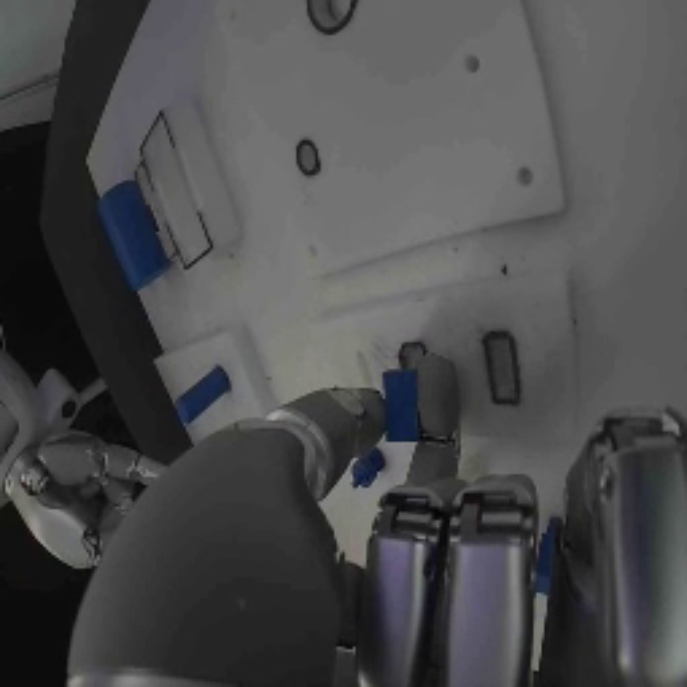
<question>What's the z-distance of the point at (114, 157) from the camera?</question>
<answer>Close to 262mm.</answer>
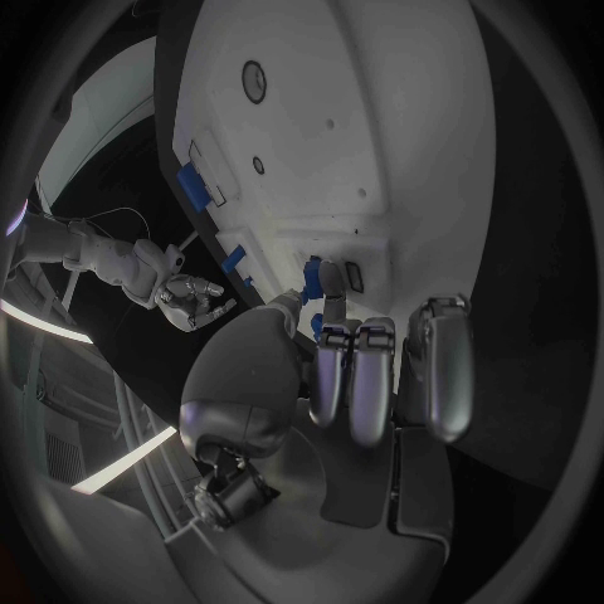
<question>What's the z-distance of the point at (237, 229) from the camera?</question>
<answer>Close to 236mm.</answer>
